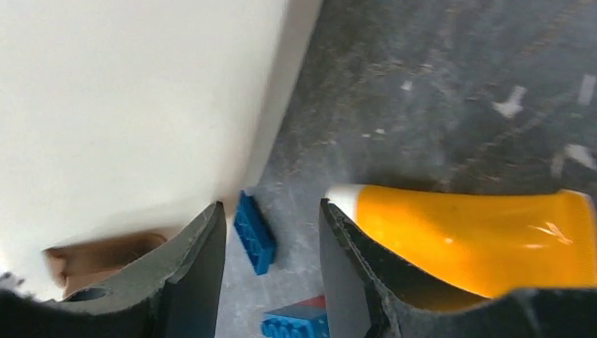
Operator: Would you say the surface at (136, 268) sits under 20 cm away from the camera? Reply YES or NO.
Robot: YES
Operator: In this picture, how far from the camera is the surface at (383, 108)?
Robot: 19.0 cm
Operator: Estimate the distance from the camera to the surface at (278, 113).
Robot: 27.1 cm
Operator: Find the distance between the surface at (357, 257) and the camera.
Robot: 9.5 cm
